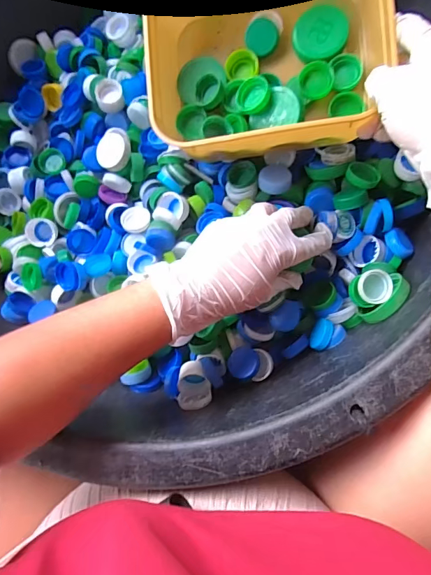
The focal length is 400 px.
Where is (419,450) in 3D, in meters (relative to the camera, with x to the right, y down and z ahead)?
(0.153, 0.123, 0.301)

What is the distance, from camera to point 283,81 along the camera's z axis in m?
0.384

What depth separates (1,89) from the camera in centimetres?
51.8

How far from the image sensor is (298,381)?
351 mm

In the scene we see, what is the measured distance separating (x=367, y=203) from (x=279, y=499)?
0.269 meters

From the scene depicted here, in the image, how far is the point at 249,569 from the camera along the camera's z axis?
195 mm

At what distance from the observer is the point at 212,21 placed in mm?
395

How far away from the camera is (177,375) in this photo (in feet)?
1.267

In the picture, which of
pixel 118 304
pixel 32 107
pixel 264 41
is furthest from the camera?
pixel 32 107

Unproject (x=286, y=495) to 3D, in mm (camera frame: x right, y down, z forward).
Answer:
(56, 166, 319)

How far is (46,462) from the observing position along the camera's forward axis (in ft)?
1.021

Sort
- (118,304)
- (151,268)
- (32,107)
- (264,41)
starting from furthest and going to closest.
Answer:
1. (32,107)
2. (264,41)
3. (151,268)
4. (118,304)

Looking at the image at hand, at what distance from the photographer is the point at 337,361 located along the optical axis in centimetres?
34.6

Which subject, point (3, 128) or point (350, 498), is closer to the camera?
point (350, 498)

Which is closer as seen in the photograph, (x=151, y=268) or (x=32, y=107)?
(x=151, y=268)

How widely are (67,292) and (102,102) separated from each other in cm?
22.4

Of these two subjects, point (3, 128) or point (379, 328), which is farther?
point (3, 128)

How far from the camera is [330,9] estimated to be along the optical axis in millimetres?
356

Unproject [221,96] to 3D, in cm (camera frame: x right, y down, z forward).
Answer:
(0.6, -17.6, 36.9)

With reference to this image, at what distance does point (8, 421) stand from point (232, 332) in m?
0.223

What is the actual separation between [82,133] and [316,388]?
393 millimetres

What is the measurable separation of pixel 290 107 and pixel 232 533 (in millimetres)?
322

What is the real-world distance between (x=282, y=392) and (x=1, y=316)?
0.311m
